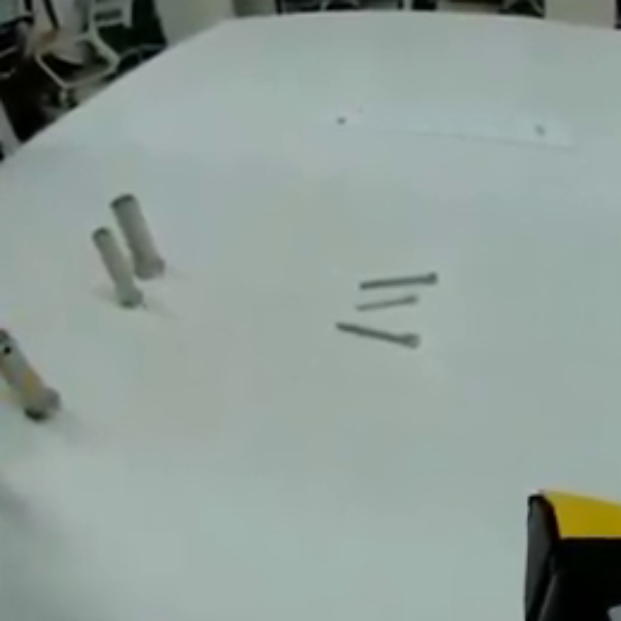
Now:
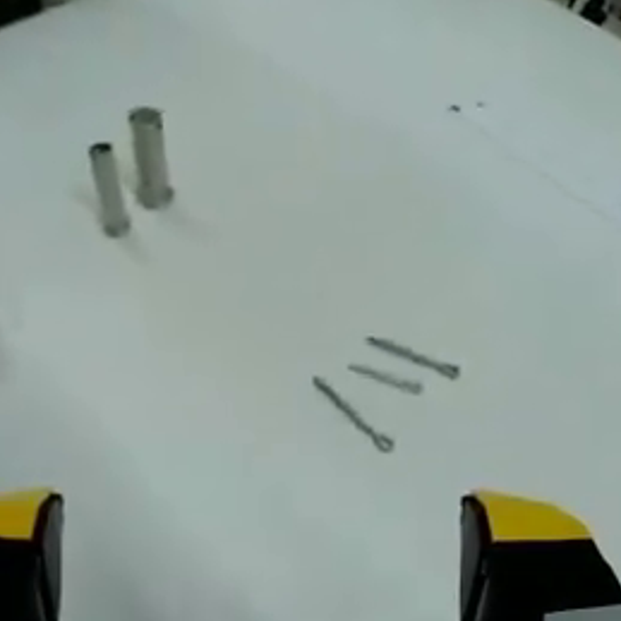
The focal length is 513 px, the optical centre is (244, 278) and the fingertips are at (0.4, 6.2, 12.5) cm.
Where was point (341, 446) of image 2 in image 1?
[377, 361]
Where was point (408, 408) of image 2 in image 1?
[414, 313]
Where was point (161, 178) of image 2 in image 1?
[151, 250]
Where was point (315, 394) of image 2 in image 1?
[340, 334]
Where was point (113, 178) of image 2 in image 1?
[118, 257]
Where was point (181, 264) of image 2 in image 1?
[194, 306]
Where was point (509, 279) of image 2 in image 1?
[441, 207]
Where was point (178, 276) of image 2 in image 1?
[197, 311]
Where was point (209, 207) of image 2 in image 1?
[195, 261]
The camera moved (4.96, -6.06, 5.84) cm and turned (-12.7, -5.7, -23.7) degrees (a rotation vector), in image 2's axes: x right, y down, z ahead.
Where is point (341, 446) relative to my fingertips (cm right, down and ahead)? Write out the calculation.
In image 1: (377, 361)
Lens distortion: small
Without the rotation = (377, 361) rotated by (12.7, 5.7, 23.7) degrees = (406, 307)
Shift in y = 307 - 446 = -139 px
Pixels from centre = 307 - 278 = 29 px
Depth = (focal length × move down - pixels from centre × move ahead) / shift = (513 × (-6.06) - 29 × 5.84) / (-139) = (-3108.78 - 169.36) / (-139) = -3278.14 / (-139) = 23.6 cm
Right of the camera ≈ 4.7 cm
Down from the camera ≈ 8.1 cm
Offset = (right, down, depth) - fingertips = (4.7, 8.1, 23.6) - (0.4, 6.2, 12.5) = (4.3, 1.9, 11.1) cm
If I closed now, would that point be between the fingertips? no
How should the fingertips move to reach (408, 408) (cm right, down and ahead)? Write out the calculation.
In image 1: (414, 313)
Lens distortion: noticeable, but triangulation still works here
Without the rotation = (414, 313) rotated by (12.7, 5.7, 23.7) degrees = (464, 280)
Shift in y = 280 - 408 = -128 px
Pixels from centre = 280 - 278 = 2 px
Depth = (focal length × move down - pixels from centre × move ahead) / shift = (513 × (-6.06) - 2 × 5.84) / (-128) = (-3108.78 - 11.68) / (-128) = -3120.46 / (-128) = 24.4 cm
Right of the camera ≈ 8.3 cm
Down from the camera ≈ 6.6 cm
Offset = (right, down, depth) - fingertips = (8.3, 6.6, 24.4) - (0.4, 6.2, 12.5) = (7.9, 0.4, 11.9) cm
If I closed now, would that point be between the fingertips? no
